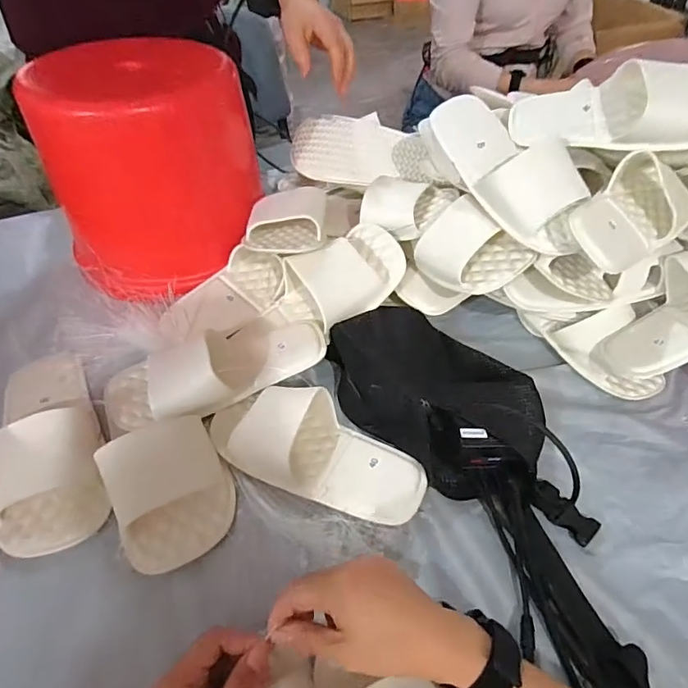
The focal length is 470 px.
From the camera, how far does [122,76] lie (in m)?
0.574

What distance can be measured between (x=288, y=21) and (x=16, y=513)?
63.8cm

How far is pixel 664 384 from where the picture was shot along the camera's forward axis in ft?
1.761

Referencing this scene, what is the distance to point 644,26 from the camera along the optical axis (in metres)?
1.694

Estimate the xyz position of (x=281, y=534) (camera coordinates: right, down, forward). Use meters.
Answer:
(-0.056, 0.173, 0.422)

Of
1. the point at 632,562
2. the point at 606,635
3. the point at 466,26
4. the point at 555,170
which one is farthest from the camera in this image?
the point at 466,26

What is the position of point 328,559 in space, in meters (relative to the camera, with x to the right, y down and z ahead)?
(-0.013, 0.188, 0.401)

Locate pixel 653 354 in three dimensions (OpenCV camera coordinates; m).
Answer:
(0.333, 0.012, 0.484)

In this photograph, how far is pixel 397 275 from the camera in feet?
1.906

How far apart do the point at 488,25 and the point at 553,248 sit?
82.3cm

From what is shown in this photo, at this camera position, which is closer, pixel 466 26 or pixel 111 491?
pixel 111 491

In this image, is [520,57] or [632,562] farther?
[520,57]

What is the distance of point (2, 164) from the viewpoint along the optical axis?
130.2 centimetres

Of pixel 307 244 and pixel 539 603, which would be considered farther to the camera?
pixel 307 244

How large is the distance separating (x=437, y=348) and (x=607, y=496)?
23.1 cm

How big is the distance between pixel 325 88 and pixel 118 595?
2509 mm

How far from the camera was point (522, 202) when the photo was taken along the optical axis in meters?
0.498

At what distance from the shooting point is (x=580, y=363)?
54.8cm

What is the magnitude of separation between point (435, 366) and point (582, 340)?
0.624ft

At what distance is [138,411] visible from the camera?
49.4 cm

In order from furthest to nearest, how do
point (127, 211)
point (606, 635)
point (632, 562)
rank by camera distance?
point (127, 211)
point (632, 562)
point (606, 635)

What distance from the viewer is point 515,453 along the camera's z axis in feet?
1.420

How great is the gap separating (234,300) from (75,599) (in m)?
0.360
